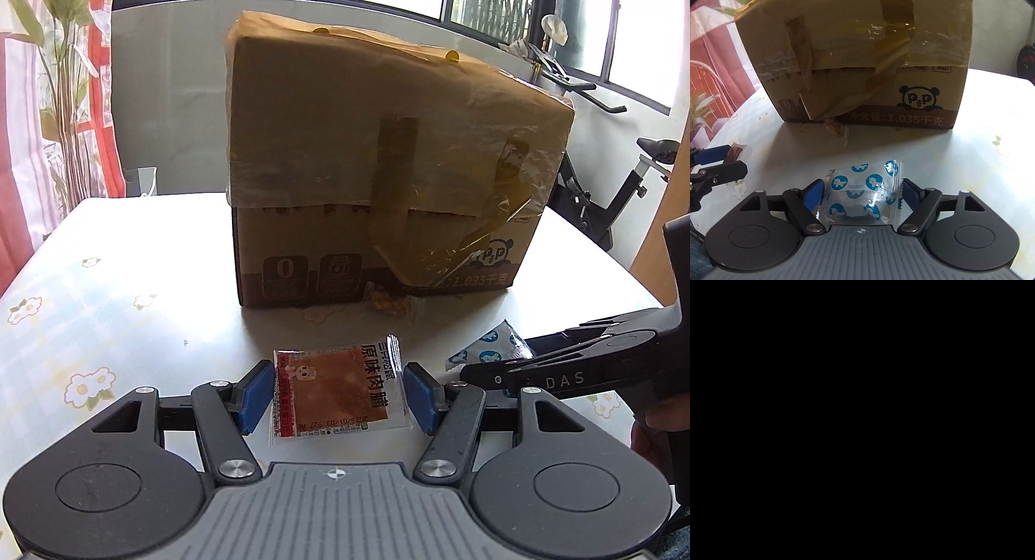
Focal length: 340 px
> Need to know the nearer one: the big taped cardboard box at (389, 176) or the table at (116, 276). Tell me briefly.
The big taped cardboard box.
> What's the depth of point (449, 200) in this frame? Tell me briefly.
Estimated at 0.253 m.
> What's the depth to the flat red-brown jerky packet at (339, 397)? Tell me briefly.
Roughly 0.142 m from the viewpoint.
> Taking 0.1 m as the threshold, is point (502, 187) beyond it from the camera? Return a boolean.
true
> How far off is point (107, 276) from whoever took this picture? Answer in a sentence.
It's roughly 0.288 m from the lens.
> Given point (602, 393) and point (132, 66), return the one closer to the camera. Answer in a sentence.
That would be point (602, 393).
